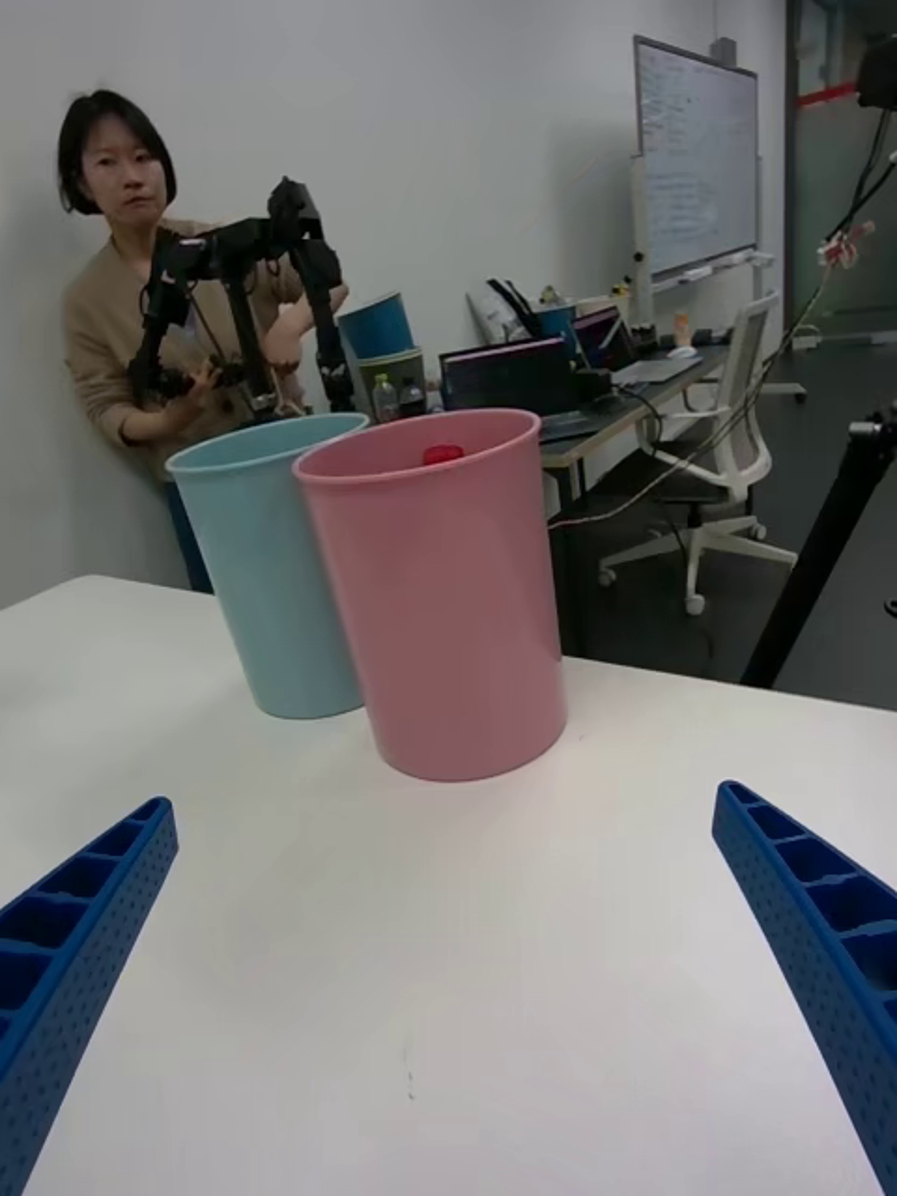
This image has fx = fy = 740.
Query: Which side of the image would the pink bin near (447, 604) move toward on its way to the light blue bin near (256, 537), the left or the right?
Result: left
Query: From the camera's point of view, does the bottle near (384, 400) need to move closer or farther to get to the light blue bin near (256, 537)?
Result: closer
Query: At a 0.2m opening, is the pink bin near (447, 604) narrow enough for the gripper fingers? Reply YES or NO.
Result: YES
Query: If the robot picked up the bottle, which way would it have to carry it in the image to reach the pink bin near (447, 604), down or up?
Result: down
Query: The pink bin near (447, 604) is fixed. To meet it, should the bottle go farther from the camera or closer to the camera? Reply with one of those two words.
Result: closer
